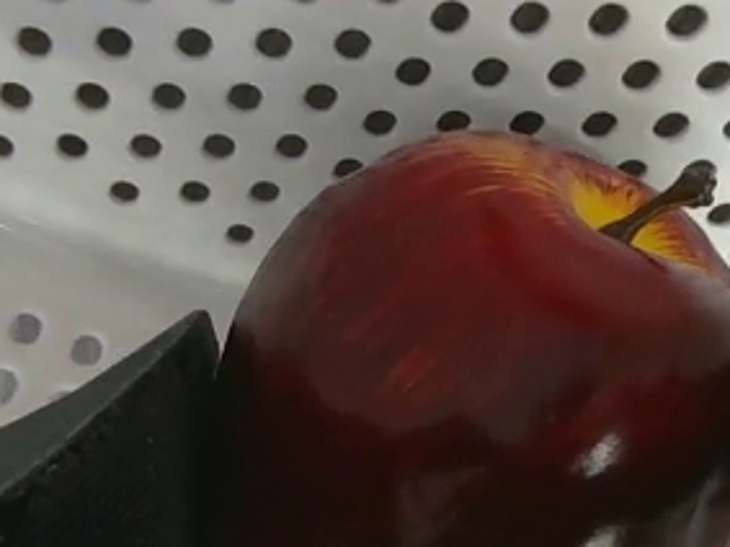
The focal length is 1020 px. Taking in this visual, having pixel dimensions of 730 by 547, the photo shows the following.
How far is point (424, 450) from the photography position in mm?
112

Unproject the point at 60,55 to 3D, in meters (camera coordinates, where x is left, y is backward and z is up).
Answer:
(0.047, -0.164, 0.034)

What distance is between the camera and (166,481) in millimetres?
130

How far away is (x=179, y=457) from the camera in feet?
0.440

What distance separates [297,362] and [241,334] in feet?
0.054

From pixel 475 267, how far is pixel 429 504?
1.05 inches

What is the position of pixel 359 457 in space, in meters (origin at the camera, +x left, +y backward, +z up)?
(0.000, -0.116, -0.020)

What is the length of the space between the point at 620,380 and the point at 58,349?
0.115 metres

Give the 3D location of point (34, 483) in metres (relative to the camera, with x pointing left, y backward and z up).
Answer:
(0.028, -0.095, -0.018)

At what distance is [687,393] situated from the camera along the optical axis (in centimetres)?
11.5

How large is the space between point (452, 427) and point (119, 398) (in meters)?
0.036

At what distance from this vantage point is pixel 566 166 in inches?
5.42

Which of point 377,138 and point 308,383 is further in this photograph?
point 377,138

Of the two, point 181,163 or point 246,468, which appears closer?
point 246,468

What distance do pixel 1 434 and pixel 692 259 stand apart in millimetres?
87

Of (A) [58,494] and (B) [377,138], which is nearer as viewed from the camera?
(A) [58,494]

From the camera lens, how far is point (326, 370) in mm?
119

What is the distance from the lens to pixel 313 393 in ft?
0.393

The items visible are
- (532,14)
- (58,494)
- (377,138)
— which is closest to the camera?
(58,494)

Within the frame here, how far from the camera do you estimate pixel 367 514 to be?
0.116m

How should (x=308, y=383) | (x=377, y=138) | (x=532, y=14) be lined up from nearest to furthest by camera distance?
(x=308, y=383) → (x=532, y=14) → (x=377, y=138)

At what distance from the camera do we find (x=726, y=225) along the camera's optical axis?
0.594 feet
